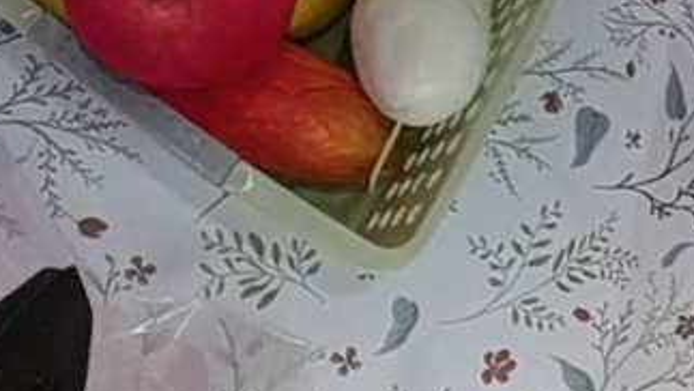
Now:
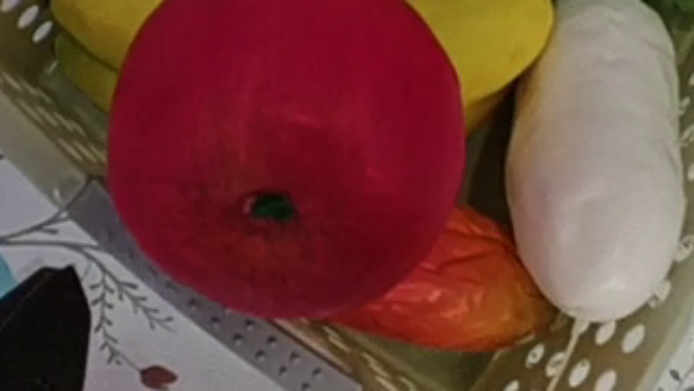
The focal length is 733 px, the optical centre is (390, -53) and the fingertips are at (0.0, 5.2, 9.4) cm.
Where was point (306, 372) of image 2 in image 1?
[193, 138]
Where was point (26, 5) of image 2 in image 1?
out of view
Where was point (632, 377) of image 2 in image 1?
[449, 167]
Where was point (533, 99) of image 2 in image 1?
out of view
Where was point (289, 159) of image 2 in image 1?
out of view
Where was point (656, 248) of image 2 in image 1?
[458, 66]
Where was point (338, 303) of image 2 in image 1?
[211, 59]
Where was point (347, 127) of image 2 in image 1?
out of view
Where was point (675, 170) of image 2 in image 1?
[478, 21]
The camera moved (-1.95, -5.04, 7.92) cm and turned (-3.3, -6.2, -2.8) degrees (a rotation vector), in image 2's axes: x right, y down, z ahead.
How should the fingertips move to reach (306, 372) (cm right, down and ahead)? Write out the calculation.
Same point in image 1: (193, 138)
Lens distortion: too large to triangulate
Depth by eye ≈ 14.5 cm
Right of the camera ≈ -1.9 cm
Down from the camera ≈ 9.5 cm
From the fingertips = (right, down, depth) - fingertips = (-1.9, 9.5, 14.5) - (0.0, 5.2, 9.4) = (-1.9, 4.3, 5.1) cm
Between the fingers? no
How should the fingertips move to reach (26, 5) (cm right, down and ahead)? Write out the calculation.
Same point in image 1: out of view, so can't triangulate
Depth by eye ≈ 20.1 cm
Right of the camera ≈ -10.9 cm
Down from the camera ≈ 1.7 cm
From the fingertips = (right, down, depth) - fingertips = (-10.9, 1.7, 20.1) - (0.0, 5.2, 9.4) = (-10.9, -3.5, 10.7) cm
Between the fingers? no
